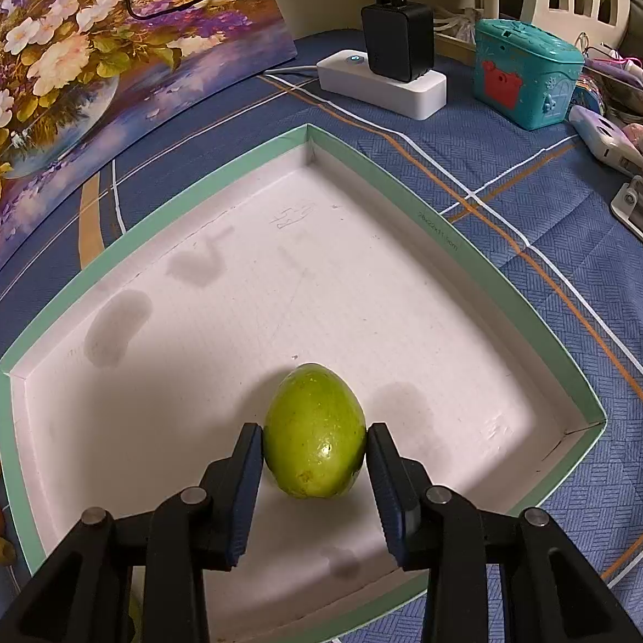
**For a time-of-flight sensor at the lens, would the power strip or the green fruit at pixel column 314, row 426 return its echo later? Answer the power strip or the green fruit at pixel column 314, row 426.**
The power strip

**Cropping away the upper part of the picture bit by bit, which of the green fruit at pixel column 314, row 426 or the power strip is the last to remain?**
The green fruit

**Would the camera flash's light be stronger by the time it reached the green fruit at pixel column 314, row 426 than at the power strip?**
Yes

